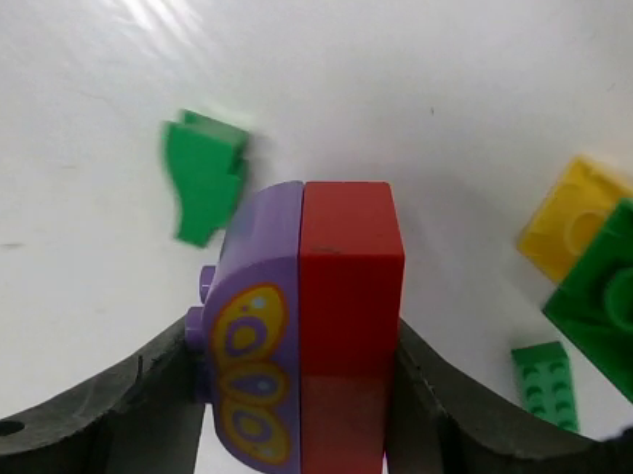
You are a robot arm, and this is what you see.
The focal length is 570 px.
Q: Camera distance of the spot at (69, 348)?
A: 20 centimetres
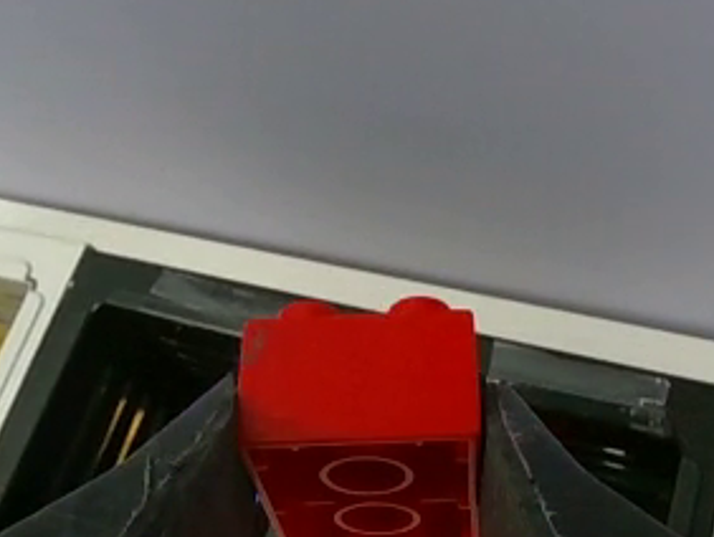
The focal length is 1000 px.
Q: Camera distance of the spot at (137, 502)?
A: 10 centimetres
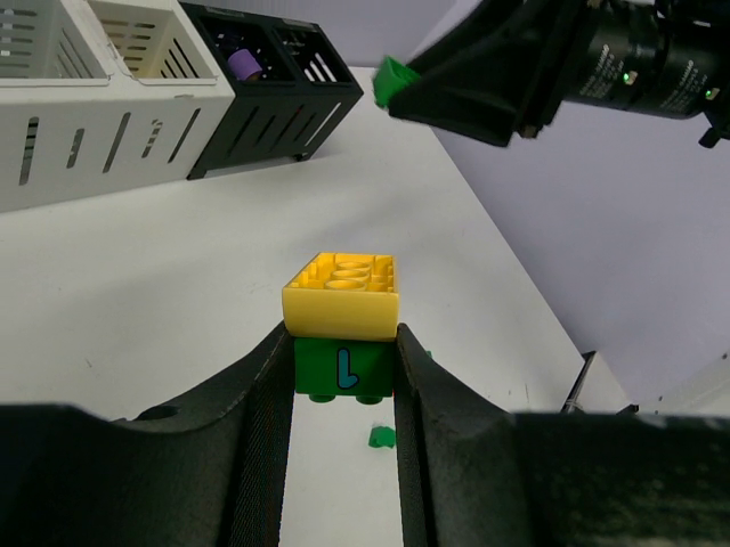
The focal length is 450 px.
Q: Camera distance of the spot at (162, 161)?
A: 42 centimetres
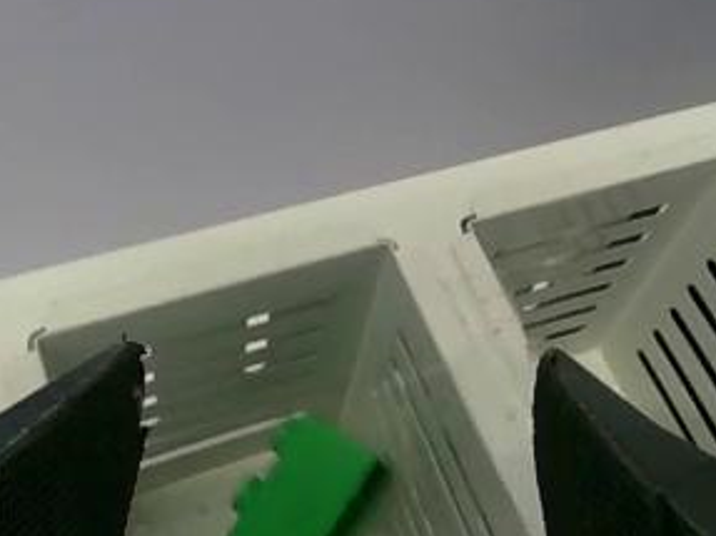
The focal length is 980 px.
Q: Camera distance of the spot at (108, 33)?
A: 25 centimetres
